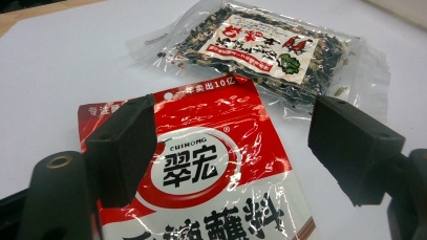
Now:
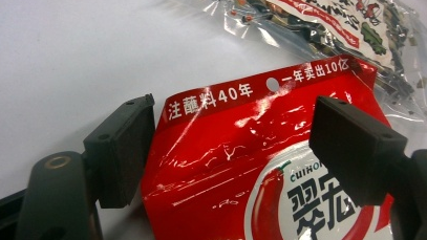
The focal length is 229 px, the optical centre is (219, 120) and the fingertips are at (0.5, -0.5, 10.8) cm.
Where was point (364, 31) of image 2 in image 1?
[281, 60]
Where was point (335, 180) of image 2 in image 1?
[207, 153]
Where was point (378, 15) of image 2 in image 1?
[309, 47]
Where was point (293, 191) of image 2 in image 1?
[169, 155]
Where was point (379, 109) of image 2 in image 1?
[260, 107]
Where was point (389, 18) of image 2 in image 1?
[322, 47]
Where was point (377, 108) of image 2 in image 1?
[258, 106]
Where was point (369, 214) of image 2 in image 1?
[229, 177]
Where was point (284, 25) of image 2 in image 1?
[204, 64]
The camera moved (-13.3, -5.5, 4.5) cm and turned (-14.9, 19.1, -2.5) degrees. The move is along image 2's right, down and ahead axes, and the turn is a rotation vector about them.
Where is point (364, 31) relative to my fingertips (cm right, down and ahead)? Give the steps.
In image 1: (281, 60)
Lens distortion: small
With the camera's turn undone = (281, 60) rotated by (14.9, -19.1, 2.5) degrees = (209, -5)
Parallax in x = 209 − 364 = -155 px
Pixels from centre = 209 − 219 = -10 px
Depth = (focal length × move right − pixels from centre × move ahead) / parallax = (229 × (-13.3) − (-10) × 4.5) / (-155) = (-3045.7 − (-45)) / (-155) = -3000.7 / (-155) = 19.4 cm
Right of the camera ≈ 12.5 cm
Down from the camera ≈ -7.6 cm
From the fingertips = (right, down, depth) − fingertips = (12.5, -7.6, 19.4) − (0.5, -0.5, 10.8) = (12.0, -7.1, 8.6) cm
Between the fingers? no
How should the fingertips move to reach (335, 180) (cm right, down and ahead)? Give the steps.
In image 1: (207, 153)
Lens distortion: small
With the camera's turn undone = (207, 153) rotated by (14.9, -19.1, 2.5) degrees = (126, 90)
Parallax in x = 126 − 335 = -209 px
Pixels from centre = 126 − 219 = -93 px
Depth = (focal length × move right − pixels from centre × move ahead) / parallax = (229 × (-13.3) − (-93) × 4.5) / (-209) = (-3045.7 − (-418.5)) / (-209) = -2627.2 / (-209) = 12.6 cm
Right of the camera = (x − centre x) × depth / focal length = (335 − 219) × 12.6 / 229 = 6.4 cm
Down from the camera = (y − centre y) × depth / focal length = (180 − 120) × 12.6 / 229 = 3.3 cm
From the fingertips = (right, down, depth) − fingertips = (6.4, 3.3, 12.6) − (0.5, -0.5, 10.8) = (5.9, 3.8, 1.8) cm
Between the fingers? no
